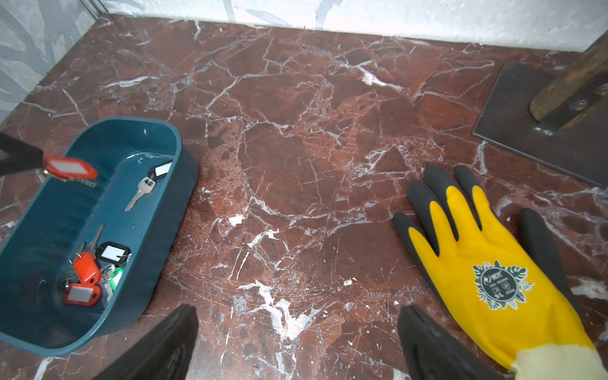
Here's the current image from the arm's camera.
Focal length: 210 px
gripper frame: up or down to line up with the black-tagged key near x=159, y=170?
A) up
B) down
B
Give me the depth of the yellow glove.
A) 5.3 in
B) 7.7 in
B
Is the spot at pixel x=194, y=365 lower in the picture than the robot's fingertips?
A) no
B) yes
B
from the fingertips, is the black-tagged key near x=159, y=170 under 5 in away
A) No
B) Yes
A
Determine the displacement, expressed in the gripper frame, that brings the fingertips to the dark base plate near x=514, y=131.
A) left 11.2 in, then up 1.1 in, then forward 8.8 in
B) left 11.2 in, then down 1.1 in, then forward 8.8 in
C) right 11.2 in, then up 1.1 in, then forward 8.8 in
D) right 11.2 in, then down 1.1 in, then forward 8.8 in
C
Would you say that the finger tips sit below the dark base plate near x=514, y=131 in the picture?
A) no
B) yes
B
